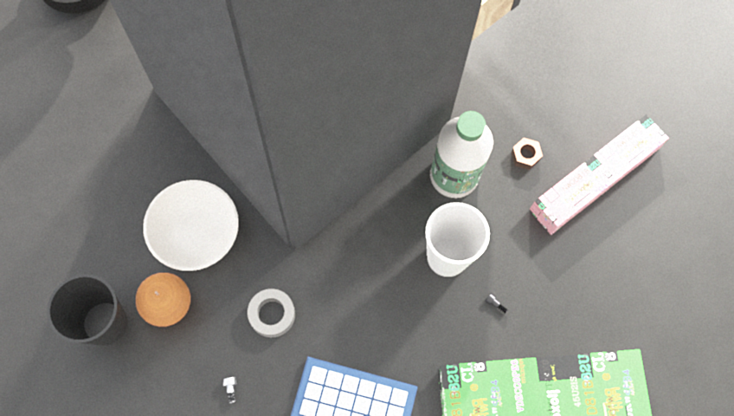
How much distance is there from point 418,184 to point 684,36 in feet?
1.353

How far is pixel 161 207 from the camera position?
1.028 m

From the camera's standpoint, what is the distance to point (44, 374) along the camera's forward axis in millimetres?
983

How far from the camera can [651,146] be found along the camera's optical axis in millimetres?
1046

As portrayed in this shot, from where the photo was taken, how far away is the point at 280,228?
99.2 centimetres

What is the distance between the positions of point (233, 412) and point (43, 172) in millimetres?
380

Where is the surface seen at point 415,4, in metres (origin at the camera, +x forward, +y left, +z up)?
(0.698, -0.039, 0.165)

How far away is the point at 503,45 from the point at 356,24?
1.699 feet

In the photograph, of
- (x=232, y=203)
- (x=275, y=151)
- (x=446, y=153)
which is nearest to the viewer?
(x=275, y=151)

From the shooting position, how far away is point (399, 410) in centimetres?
96.1

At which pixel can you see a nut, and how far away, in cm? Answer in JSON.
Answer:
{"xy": [530, 146], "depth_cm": 106.9}

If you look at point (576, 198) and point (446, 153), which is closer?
point (446, 153)

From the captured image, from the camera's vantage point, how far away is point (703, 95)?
110.7 centimetres

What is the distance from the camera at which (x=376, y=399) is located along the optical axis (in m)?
0.967

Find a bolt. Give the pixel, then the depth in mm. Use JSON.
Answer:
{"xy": [230, 387], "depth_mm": 971}

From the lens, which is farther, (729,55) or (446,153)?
(729,55)

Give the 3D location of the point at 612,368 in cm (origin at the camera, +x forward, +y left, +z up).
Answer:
(97.0, -27.8, -18.2)

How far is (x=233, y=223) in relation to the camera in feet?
3.345

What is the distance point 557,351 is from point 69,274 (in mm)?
584
